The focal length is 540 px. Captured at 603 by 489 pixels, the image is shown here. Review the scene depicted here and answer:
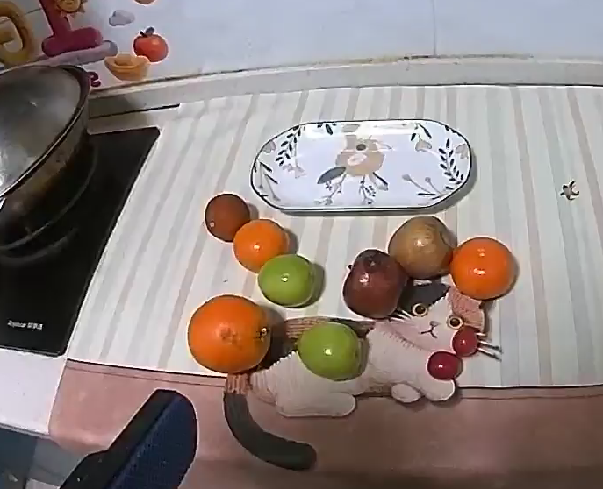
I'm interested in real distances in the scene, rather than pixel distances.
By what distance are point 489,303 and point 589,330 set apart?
0.358 feet

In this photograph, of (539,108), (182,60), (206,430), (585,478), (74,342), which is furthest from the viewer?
(182,60)

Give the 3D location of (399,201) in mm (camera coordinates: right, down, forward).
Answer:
(117, -51, 638)

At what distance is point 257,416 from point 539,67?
616 millimetres

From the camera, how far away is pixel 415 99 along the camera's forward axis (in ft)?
2.518

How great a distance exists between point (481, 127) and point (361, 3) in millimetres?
245

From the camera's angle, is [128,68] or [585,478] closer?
[585,478]

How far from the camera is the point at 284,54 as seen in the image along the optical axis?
31.48 inches

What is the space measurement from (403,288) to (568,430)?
0.213 m

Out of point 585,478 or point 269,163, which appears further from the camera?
point 269,163

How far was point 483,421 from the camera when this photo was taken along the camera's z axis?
0.462m

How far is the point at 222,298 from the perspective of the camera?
0.538m

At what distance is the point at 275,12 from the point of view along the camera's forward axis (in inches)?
29.21

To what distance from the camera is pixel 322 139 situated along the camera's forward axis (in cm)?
73.0

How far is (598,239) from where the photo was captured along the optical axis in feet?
1.798

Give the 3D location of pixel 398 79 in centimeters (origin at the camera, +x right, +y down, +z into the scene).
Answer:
(14.0, -25.1, 78.5)

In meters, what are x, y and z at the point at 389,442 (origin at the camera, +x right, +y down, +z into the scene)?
(0.075, 0.183, 0.473)

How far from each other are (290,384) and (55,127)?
0.448 meters

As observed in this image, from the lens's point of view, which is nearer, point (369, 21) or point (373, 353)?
point (373, 353)

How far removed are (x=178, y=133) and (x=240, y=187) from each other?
189mm

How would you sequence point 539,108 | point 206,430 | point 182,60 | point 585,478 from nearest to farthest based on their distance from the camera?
1. point 585,478
2. point 206,430
3. point 539,108
4. point 182,60

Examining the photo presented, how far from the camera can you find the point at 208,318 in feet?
1.714

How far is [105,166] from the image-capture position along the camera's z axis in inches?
32.55
